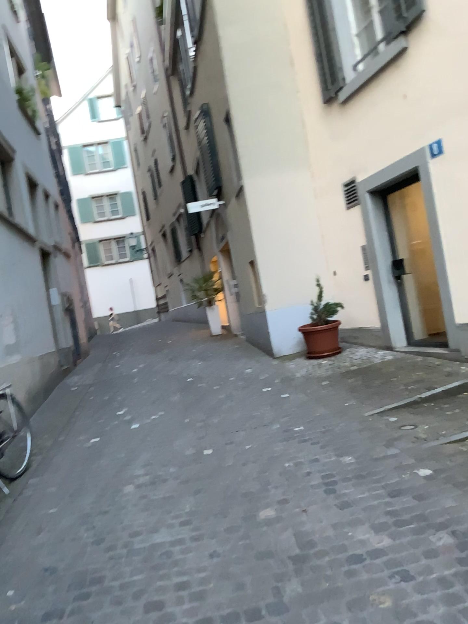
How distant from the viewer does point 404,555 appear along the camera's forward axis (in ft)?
7.72

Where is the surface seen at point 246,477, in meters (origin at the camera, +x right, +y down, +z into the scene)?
(0.09, 1.15, 3.47)

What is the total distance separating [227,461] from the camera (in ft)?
12.6

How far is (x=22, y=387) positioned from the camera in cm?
499

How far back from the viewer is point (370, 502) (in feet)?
9.47

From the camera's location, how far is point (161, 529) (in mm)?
2924

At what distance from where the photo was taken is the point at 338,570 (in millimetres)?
2314

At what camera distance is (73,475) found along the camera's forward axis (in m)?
3.94

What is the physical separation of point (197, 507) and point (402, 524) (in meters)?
1.19

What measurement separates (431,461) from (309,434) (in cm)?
105

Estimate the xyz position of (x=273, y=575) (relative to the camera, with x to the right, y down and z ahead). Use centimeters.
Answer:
(18, 123, 236)

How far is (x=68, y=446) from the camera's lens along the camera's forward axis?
184 inches

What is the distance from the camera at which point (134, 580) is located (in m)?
2.46

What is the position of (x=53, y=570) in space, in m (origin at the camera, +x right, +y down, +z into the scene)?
(-0.91, 1.35, 2.64)
